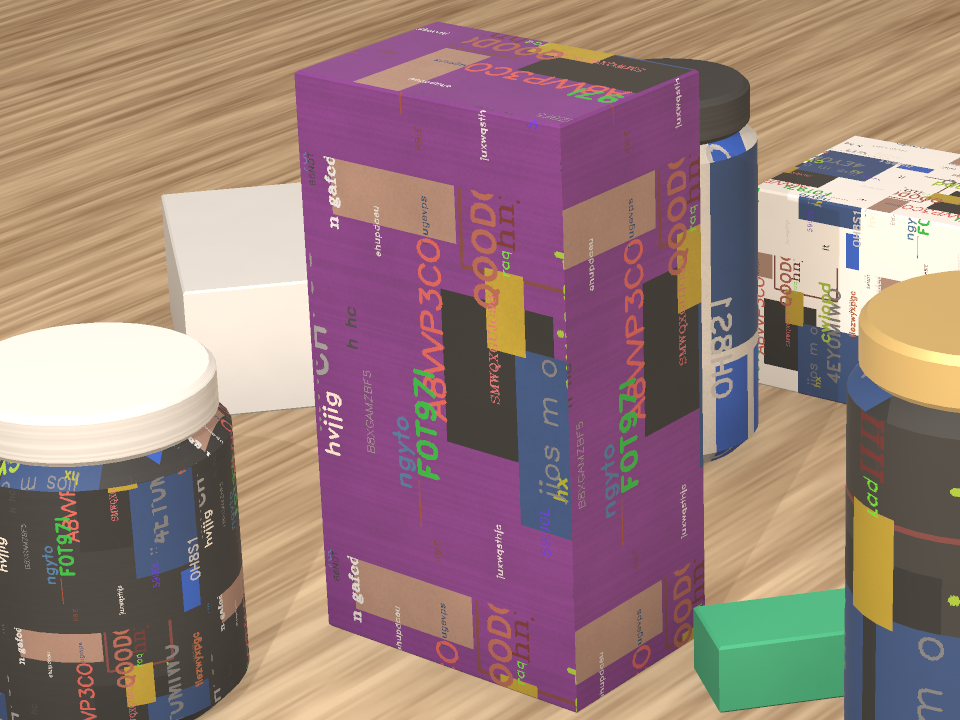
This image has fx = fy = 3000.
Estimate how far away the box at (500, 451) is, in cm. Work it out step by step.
True size: about 18.9 cm
Opposite edges: (496, 33), (503, 686)
Size in pixels = sqrt((503 - 496)^2 + (686 - 33)^2) = 653 px
Depth = focal length * true size / size in pixels = 3000 * 18.9 / 653 = 86.8 cm
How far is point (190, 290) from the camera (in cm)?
105.3
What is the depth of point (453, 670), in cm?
88.4
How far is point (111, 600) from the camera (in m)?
0.829
